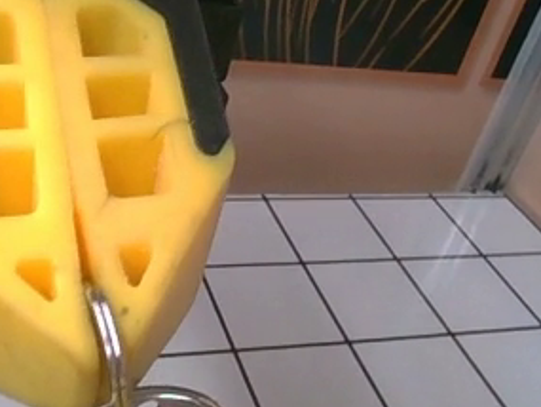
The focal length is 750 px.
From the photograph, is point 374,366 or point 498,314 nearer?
point 374,366

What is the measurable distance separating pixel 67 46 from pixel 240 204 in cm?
64.3

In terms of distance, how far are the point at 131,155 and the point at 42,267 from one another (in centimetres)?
2.3

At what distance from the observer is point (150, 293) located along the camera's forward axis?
0.097 m

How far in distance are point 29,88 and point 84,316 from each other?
0.113 feet

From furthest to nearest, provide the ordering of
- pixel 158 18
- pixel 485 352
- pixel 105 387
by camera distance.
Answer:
pixel 485 352 > pixel 158 18 > pixel 105 387

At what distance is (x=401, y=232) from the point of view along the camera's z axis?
781 mm

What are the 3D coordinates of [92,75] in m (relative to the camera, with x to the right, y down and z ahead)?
(-0.026, -0.019, 0.109)

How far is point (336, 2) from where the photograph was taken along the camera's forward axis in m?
0.768

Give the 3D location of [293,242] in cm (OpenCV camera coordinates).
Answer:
(2.0, 3.7, 72.1)

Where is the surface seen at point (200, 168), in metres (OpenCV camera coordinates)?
(-0.010, -0.005, 0.109)

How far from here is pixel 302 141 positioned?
0.842m

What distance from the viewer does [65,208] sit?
98 mm

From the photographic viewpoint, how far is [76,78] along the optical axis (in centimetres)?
10.8

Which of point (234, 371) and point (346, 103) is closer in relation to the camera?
point (234, 371)

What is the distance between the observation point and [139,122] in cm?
10.9

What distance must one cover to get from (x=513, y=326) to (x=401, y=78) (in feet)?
0.971

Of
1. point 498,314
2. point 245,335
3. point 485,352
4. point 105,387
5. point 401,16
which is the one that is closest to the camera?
point 105,387

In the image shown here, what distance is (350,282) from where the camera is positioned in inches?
27.26

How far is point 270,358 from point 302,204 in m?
0.230

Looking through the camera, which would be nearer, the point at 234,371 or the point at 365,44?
the point at 234,371

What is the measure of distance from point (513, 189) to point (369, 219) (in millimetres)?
256

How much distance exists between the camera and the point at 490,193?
0.896m
